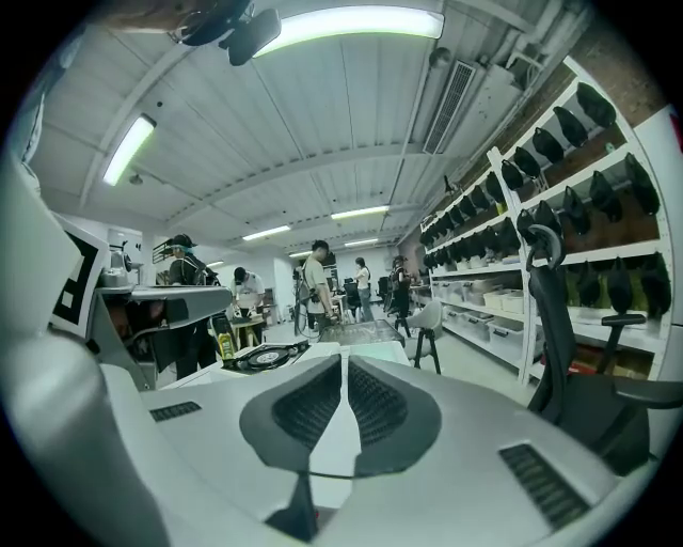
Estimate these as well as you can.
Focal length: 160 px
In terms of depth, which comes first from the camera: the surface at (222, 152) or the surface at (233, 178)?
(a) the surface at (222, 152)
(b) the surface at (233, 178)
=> (a)
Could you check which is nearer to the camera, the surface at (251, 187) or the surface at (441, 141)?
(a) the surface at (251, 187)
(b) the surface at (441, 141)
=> (b)
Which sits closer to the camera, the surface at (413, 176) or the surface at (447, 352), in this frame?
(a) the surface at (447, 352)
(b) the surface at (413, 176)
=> (a)
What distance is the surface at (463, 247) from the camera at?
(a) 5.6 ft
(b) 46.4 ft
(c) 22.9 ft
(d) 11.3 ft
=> (a)
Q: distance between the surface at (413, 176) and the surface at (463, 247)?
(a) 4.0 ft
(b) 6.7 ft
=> (b)
